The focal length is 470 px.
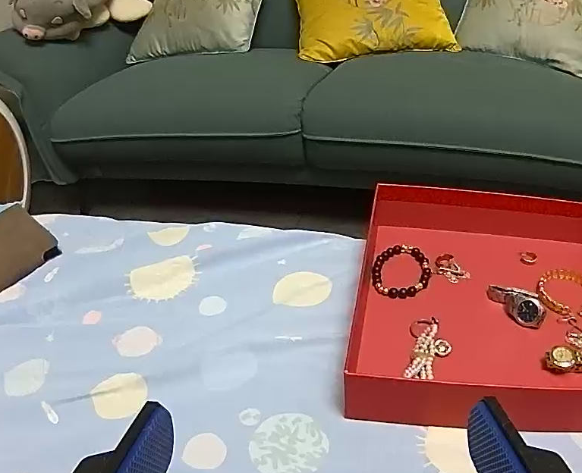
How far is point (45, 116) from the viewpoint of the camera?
1151mm

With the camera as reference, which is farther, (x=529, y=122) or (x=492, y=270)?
(x=529, y=122)

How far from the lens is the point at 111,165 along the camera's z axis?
116.8cm

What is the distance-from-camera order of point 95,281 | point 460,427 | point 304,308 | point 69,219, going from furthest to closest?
point 69,219 > point 95,281 > point 304,308 > point 460,427

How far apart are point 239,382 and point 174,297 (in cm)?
12.0

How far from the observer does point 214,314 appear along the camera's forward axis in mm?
392

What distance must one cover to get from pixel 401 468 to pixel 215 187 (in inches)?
49.06

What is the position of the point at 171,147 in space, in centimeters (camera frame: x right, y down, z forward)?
(-27.4, -20.8, 104.9)

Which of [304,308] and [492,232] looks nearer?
[304,308]

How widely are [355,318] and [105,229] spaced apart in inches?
13.74

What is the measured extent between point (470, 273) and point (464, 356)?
4.04 inches

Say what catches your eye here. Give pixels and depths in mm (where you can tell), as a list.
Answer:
- dark red bead bracelet [401,271]
- blue dial [524,308]: 345 mm
- small ring [526,257]
- charm [424,349]: 321 mm
- open orange-gold bangle [567,292]
- gold watch [570,359]: 293 mm

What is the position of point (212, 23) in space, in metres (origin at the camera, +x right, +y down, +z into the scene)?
(-0.231, -0.613, 1.243)

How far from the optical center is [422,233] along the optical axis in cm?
46.1

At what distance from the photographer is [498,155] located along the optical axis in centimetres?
83.7

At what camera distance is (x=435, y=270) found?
1.349 feet

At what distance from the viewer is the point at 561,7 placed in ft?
3.234

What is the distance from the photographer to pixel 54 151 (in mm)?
1194
